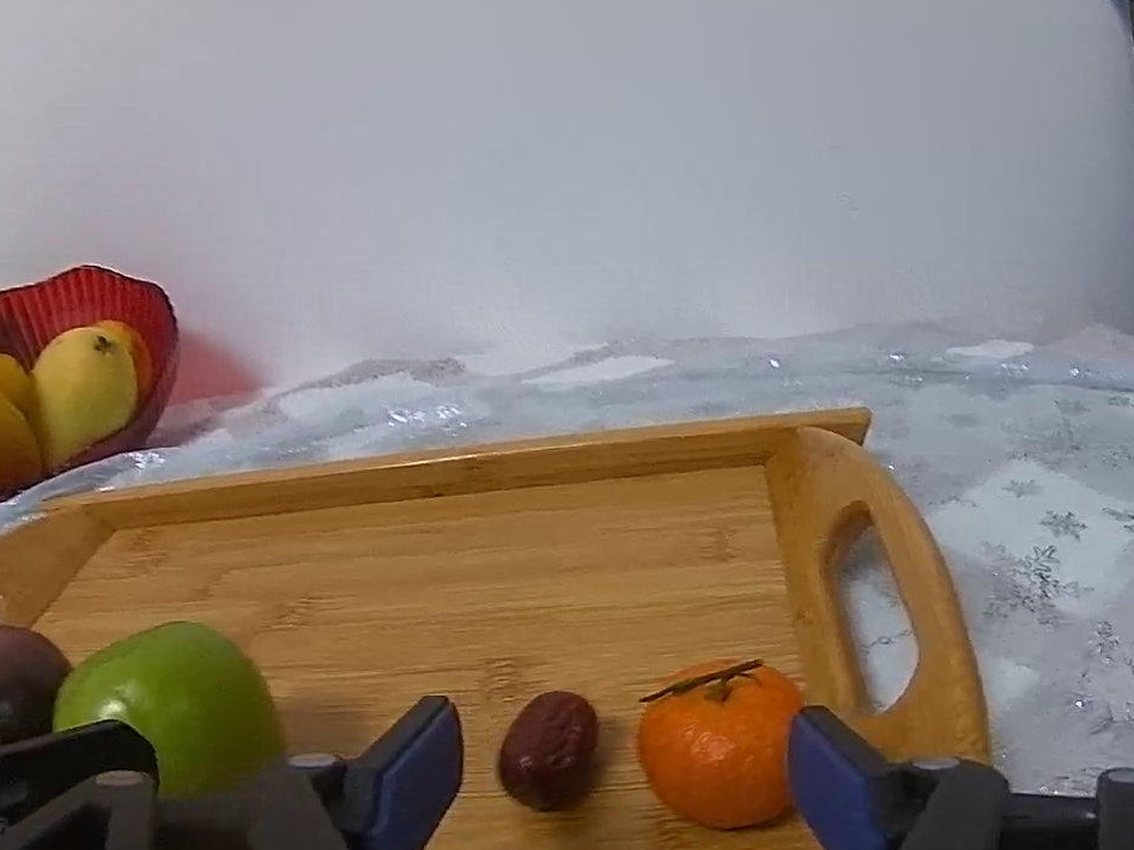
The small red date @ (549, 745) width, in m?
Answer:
In reality, the small red date @ (549, 745) is 0.022 m wide.
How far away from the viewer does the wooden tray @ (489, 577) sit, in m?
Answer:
The wooden tray @ (489, 577) is at a depth of 0.302 m.
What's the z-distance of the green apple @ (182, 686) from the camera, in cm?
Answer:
Seen from the camera, the green apple @ (182, 686) lies at a depth of 17.9 cm.
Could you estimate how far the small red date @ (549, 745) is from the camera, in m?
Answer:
The small red date @ (549, 745) lies at roughly 0.202 m from the camera.
